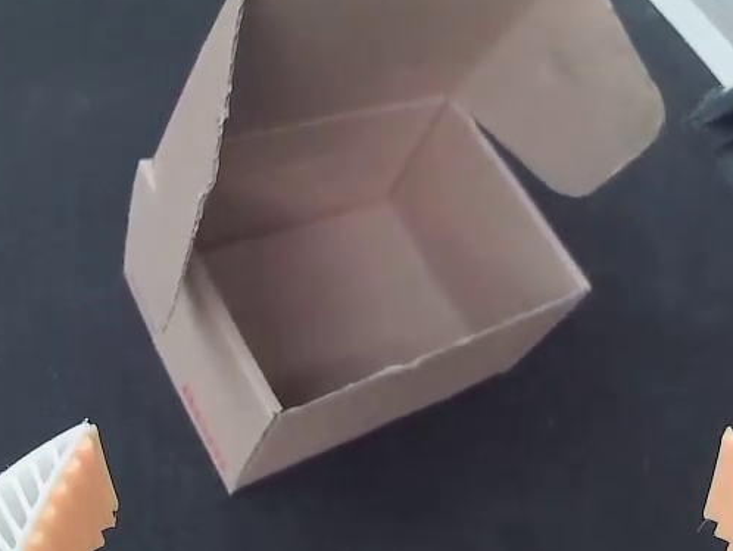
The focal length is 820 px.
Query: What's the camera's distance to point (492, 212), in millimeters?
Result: 412 mm
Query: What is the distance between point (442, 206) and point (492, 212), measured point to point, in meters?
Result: 0.039 m
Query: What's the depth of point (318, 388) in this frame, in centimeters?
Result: 40.3 cm
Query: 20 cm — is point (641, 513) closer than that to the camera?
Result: No
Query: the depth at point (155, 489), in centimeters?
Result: 34.4 cm
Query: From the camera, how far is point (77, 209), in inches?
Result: 16.2 in
